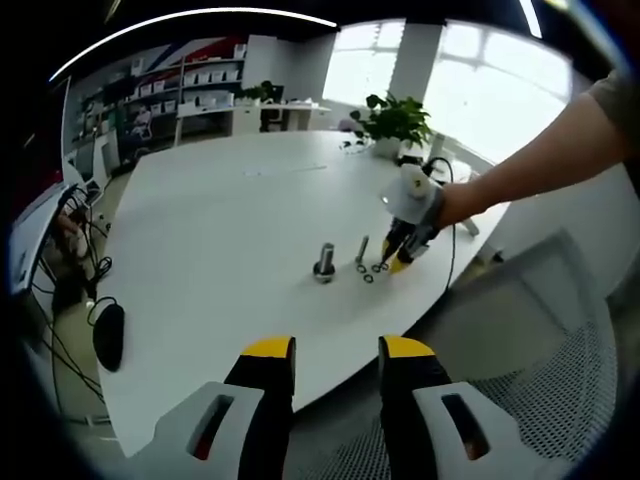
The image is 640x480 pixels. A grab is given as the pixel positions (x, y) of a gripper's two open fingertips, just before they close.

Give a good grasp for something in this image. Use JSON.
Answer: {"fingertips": [[309, 259], [340, 264]]}

